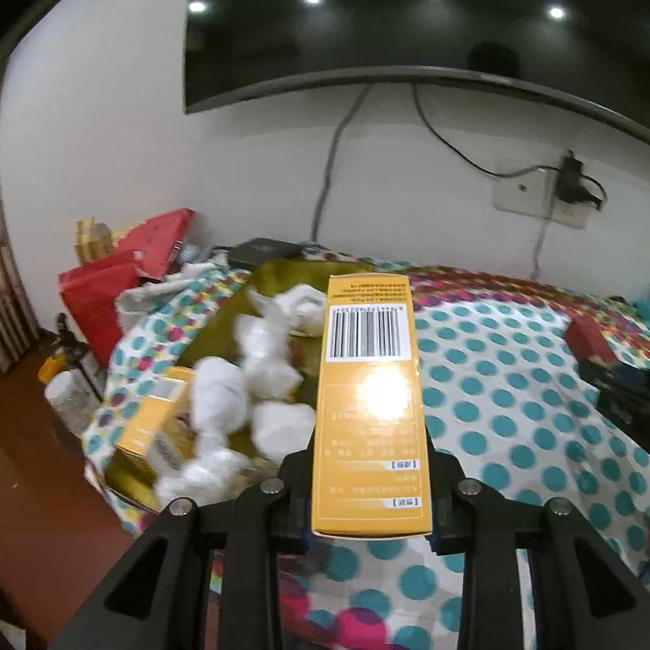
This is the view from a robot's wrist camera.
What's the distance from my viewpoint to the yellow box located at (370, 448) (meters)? 0.077 m.
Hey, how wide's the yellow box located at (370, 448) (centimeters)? 2.9 cm.
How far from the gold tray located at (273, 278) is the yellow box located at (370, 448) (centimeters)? 36.5 cm.
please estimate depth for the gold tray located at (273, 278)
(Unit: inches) 15.7 in.
